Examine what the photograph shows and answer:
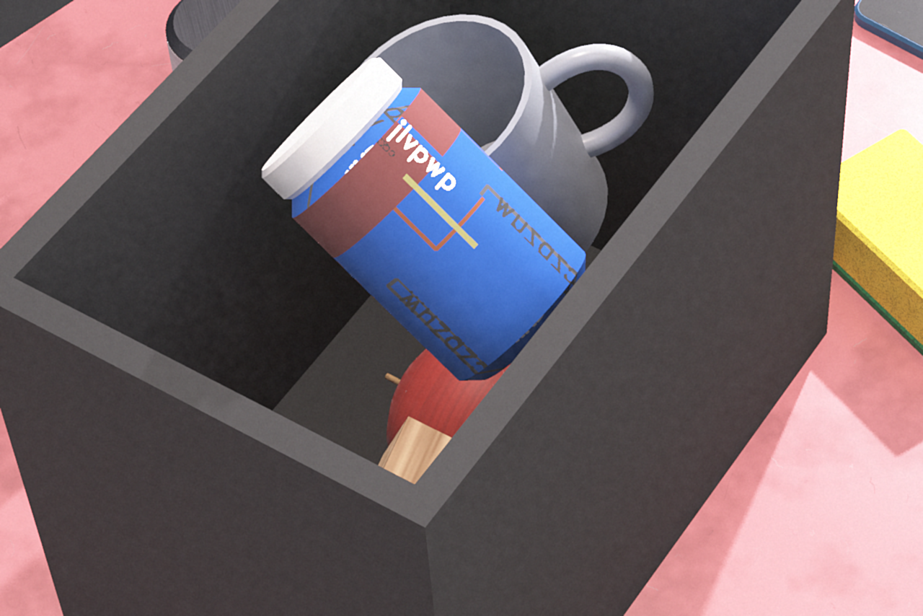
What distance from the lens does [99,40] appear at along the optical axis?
136.2cm

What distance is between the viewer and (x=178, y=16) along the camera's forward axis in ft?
3.869

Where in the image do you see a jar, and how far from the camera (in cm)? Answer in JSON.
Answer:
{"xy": [425, 221], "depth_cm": 96.8}

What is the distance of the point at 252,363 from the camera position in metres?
1.170

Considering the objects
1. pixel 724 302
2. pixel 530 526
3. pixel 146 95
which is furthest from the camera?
pixel 146 95

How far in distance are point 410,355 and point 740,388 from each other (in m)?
0.162

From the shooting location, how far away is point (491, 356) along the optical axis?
3.220 ft

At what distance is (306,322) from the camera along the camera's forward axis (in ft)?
3.934

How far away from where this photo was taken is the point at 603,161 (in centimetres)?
120.6

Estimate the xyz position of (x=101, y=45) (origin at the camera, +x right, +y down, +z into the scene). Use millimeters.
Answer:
(-180, -131, 1360)

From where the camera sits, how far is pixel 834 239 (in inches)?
46.08

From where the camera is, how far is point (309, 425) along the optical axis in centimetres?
120.0

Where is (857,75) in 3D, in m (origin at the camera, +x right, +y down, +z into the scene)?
(0.192, -0.113, 1.320)

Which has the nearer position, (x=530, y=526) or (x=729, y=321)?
(x=530, y=526)

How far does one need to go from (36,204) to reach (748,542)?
0.384m

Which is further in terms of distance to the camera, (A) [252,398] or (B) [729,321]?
(A) [252,398]

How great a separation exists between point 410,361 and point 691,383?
0.179 m

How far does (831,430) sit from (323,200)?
1.036 feet
